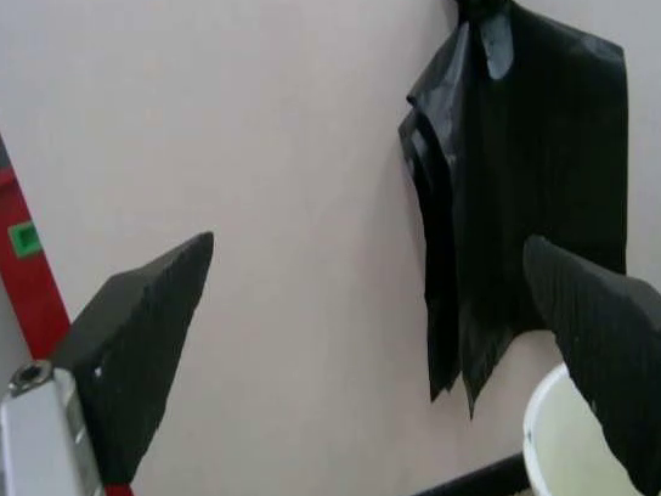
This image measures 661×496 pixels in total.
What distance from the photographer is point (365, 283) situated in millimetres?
572

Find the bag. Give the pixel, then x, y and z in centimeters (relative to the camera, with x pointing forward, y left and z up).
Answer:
(519, 185), at (52.2, -25.3, 6.3)

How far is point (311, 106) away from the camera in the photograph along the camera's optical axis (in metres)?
0.520

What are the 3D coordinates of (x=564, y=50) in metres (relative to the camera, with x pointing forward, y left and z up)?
(0.468, -0.282, 0.178)

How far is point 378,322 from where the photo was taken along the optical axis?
586mm

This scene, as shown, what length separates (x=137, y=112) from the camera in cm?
51.2

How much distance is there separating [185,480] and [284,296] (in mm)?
281

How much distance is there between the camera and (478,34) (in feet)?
1.569

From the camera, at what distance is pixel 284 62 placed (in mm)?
508

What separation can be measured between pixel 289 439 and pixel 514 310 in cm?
37.4

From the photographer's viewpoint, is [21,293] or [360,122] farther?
[21,293]

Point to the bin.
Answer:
(555, 451)

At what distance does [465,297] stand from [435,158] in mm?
145

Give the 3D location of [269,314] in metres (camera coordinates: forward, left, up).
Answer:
(0.575, 0.088, -0.072)

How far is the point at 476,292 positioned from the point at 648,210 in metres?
0.291

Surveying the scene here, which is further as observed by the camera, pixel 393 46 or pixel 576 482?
pixel 393 46

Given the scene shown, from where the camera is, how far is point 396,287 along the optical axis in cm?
57.6

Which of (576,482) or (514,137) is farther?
(514,137)

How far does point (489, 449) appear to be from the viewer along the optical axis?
0.649m
